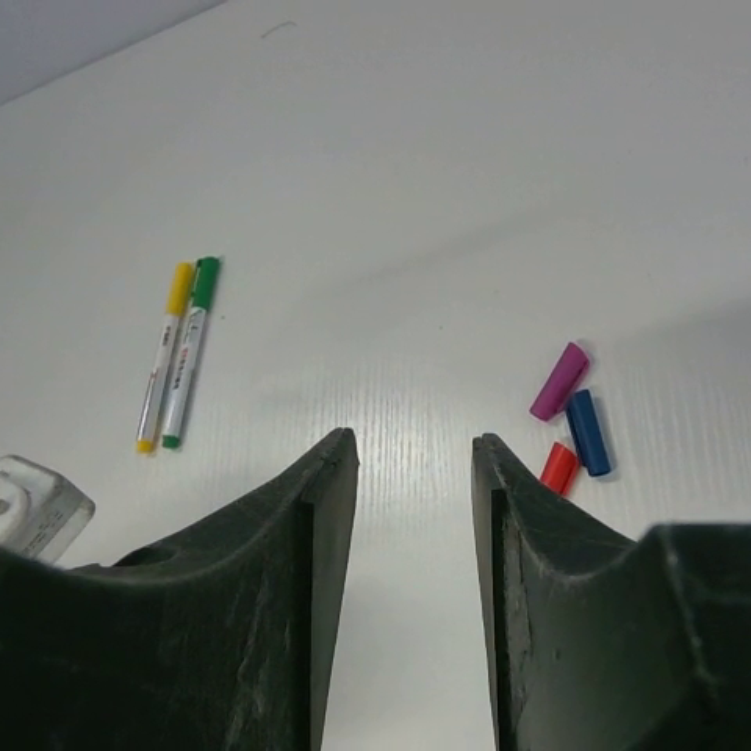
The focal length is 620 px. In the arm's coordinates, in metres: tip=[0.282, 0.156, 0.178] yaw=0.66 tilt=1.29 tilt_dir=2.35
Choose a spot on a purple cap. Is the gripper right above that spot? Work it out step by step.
Purple cap: pixel (559, 380)
Going straight down, the gripper lands at: (575, 528)
Offset right in the image ≈ 0.000 m
Offset up in the image ≈ 0.072 m
Image right, in the arm's axes = (cos(yaw), sin(yaw)) = (cos(0.66), sin(0.66)) = (0.790, 0.613)
Image up, in the arm's axes = (-sin(yaw), cos(yaw)) = (-0.613, 0.790)
Move = offset right * image right + offset up * image up = 0.000 * (0.790, 0.613) + 0.072 * (-0.613, 0.790) = (-0.044, 0.057) m
Target = tip + move = (0.282, 0.156) + (-0.044, 0.057) = (0.238, 0.213) m
Distance to move = sqrt((-0.044)^2 + 0.057^2) = 0.072 m
Lined up (within 0.02 m)? 0.072 >= 0.02, so no
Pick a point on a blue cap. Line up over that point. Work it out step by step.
Blue cap: pixel (587, 432)
Going straight down, the gripper lands at: (575, 528)
Offset right in the image ≈ 0.012 m
Offset up in the image ≈ 0.044 m
Image right, in the arm's axes = (cos(yaw), sin(yaw)) = (cos(0.66), sin(0.66)) = (0.790, 0.613)
Image up, in the arm's axes = (-sin(yaw), cos(yaw)) = (-0.613, 0.790)
Move = offset right * image right + offset up * image up = 0.012 * (0.790, 0.613) + 0.044 * (-0.613, 0.790) = (-0.017, 0.042) m
Target = tip + move = (0.282, 0.156) + (-0.017, 0.042) = (0.265, 0.198) m
Distance to move = sqrt((-0.017)^2 + 0.042^2) = 0.045 m
Lined up before the move (within 0.02 m)? 0.045 >= 0.02, so no
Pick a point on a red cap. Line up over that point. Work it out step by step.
Red cap: pixel (557, 465)
Going straight down, the gripper lands at: (575, 528)
Offset right in the image ≈ -0.004 m
Offset up in the image ≈ 0.029 m
Image right, in the arm's axes = (cos(yaw), sin(yaw)) = (cos(0.66), sin(0.66)) = (0.790, 0.613)
Image up, in the arm's axes = (-sin(yaw), cos(yaw)) = (-0.613, 0.790)
Move = offset right * image right + offset up * image up = -0.004 * (0.790, 0.613) + 0.029 * (-0.613, 0.790) = (-0.021, 0.020) m
Target = tip + move = (0.282, 0.156) + (-0.021, 0.020) = (0.261, 0.176) m
Distance to move = sqrt((-0.021)^2 + 0.020^2) = 0.029 m
Lined up before the move (within 0.02 m)? 0.029 >= 0.02, so no
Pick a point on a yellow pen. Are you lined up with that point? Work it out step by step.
Yellow pen: pixel (165, 357)
Going straight down, the gripper lands at: (575, 528)
Offset right in the image ≈ -0.273 m
Offset up in the image ≈ 0.131 m
Image right, in the arm's axes = (cos(yaw), sin(yaw)) = (cos(0.66), sin(0.66)) = (0.790, 0.613)
Image up, in the arm's axes = (-sin(yaw), cos(yaw)) = (-0.613, 0.790)
Move = offset right * image right + offset up * image up = -0.273 * (0.790, 0.613) + 0.131 * (-0.613, 0.790) = (-0.296, -0.064) m
Target = tip + move = (0.282, 0.156) + (-0.296, -0.064) = (-0.014, 0.092) m
Distance to move = sqrt((-0.296)^2 + (-0.064)^2) = 0.303 m
Lined up (within 0.02 m)? 0.303 >= 0.02, so no
